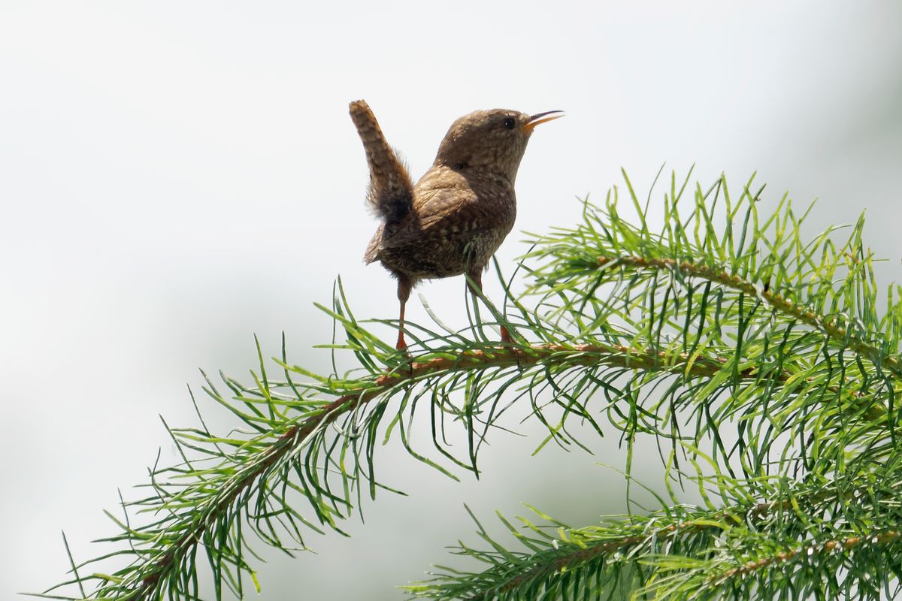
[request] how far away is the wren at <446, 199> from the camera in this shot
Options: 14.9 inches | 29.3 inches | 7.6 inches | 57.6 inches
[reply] 14.9 inches
